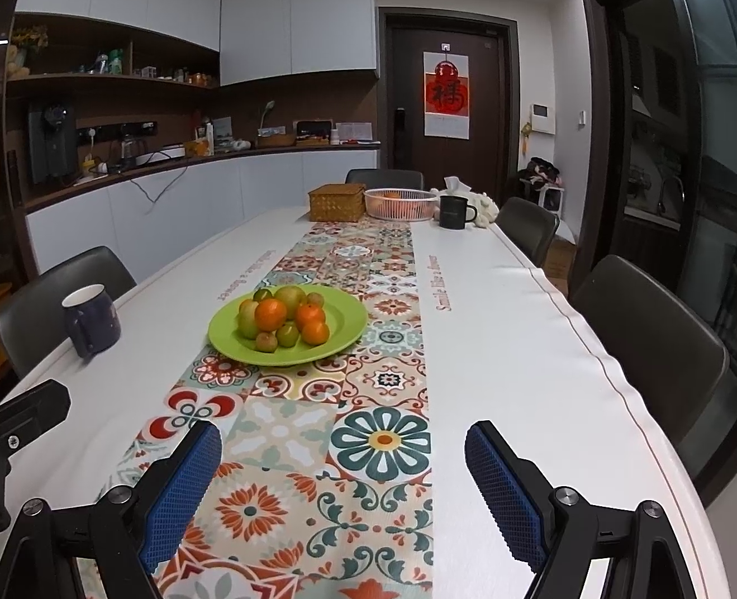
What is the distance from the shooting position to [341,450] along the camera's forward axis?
284 millimetres

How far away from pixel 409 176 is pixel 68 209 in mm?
1393

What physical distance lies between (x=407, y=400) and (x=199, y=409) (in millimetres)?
220

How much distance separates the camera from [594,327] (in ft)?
1.633

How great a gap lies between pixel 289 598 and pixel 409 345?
333 millimetres

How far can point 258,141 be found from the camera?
2090 millimetres

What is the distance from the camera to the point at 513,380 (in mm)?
377

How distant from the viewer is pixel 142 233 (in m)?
1.192

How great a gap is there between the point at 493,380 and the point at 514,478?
12.43 inches

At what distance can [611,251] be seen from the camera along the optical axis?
1.657 m

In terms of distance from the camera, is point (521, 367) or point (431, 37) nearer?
point (521, 367)

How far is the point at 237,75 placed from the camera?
1.766 m

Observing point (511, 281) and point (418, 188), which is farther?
point (418, 188)

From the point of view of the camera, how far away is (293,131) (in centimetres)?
217.9

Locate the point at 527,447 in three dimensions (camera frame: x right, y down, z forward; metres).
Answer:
(0.155, 0.138, 0.283)

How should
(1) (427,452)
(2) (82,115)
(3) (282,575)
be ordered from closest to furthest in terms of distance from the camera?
(3) (282,575) → (1) (427,452) → (2) (82,115)

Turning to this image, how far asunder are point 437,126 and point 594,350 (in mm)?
2270

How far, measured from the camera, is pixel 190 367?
0.383 meters

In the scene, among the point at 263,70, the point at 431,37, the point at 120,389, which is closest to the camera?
the point at 120,389

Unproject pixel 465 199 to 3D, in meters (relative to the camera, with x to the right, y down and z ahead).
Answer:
(0.304, -0.315, 1.022)

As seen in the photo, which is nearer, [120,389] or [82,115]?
[120,389]

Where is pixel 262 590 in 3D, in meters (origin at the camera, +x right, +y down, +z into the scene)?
(-0.067, 0.192, 0.160)

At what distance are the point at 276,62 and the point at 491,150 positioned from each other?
160.8 cm
